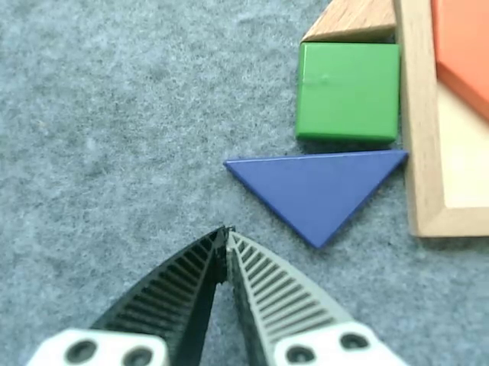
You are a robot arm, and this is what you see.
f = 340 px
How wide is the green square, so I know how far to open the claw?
3.3cm
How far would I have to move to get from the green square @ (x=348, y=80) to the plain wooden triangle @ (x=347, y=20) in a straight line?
2.1cm
